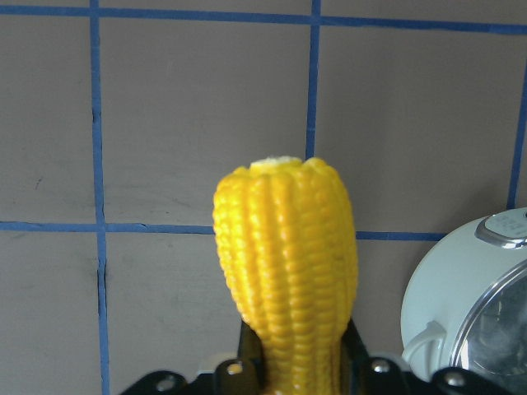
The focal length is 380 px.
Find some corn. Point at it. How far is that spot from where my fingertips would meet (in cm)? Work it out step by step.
Where the fingertips would meet: pixel (295, 335), depth: about 16.0 cm
Corn: pixel (284, 230), depth: about 12.4 cm
Forward = object depth - fingertip depth = 12.4 - 16.0 = -3.6 cm
Right of the fingertips: about -0.6 cm
Down from the fingertips: about -4.8 cm
Total distance = sqrt(forward^2 + right^2 + down^2) = sqrt((-3.6)^2 + (-0.6)^2 + (-4.8)^2) = 6.0 cm
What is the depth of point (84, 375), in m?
0.473
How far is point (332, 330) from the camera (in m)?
0.134
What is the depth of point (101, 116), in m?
0.425
